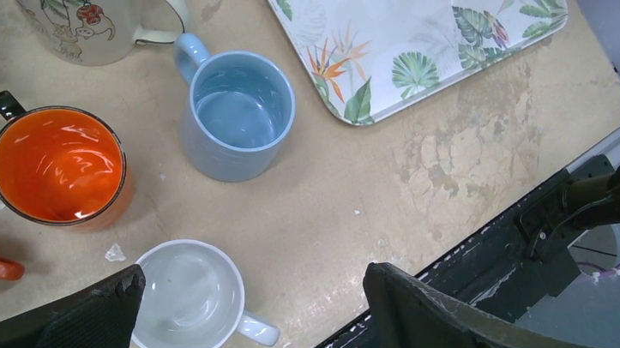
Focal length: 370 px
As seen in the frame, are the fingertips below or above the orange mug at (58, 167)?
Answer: Below
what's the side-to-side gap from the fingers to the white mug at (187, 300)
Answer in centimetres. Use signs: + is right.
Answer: -8.1
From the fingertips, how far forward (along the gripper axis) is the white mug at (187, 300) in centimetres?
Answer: 9.0
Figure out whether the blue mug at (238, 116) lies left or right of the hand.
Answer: left
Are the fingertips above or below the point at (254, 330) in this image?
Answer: Above
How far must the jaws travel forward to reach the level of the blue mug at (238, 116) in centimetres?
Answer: 25.1
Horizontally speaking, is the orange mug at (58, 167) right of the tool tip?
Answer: No
